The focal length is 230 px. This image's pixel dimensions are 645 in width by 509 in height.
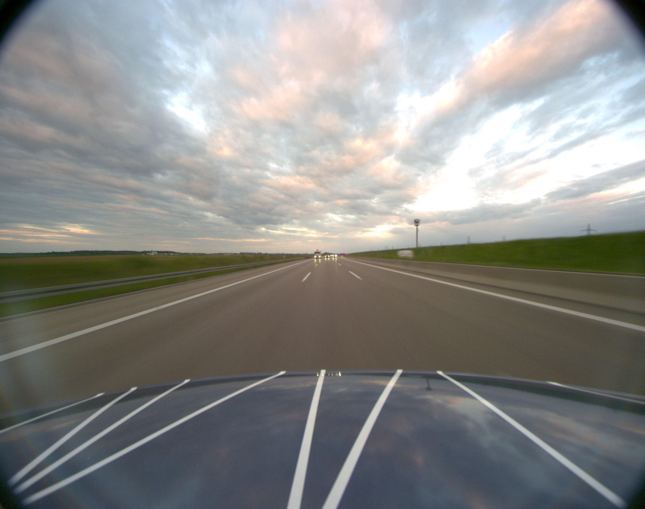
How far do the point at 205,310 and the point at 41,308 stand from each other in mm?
5220

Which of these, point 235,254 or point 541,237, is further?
point 541,237

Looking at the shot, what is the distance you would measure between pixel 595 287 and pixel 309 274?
15.9 metres

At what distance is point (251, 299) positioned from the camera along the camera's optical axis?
876cm

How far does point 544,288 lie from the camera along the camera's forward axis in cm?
729

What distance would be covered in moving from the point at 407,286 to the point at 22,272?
1635cm

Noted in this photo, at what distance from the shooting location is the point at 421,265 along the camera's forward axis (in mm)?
16751

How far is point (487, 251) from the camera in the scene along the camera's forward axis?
43.6 metres

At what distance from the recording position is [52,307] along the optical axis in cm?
779

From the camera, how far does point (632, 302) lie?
17.0 feet

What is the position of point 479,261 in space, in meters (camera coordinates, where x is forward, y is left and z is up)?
(41.38, -28.40, -0.86)

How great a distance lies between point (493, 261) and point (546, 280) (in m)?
37.4

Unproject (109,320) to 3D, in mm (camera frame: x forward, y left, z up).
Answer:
(6372, 6023, -1776)

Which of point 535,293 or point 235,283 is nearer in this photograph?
point 535,293

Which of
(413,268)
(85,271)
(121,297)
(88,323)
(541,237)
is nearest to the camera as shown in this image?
(88,323)

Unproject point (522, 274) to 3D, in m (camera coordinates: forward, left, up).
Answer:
(8.10, -7.11, -0.64)

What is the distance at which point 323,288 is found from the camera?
1120 cm

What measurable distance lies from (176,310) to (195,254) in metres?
16.1

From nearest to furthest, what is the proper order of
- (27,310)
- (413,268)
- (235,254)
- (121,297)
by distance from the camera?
(27,310) → (121,297) → (413,268) → (235,254)

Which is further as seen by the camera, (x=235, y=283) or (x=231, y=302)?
(x=235, y=283)

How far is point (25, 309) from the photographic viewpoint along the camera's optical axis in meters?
7.36

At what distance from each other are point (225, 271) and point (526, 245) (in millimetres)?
44632

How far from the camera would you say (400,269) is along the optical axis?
21128 mm
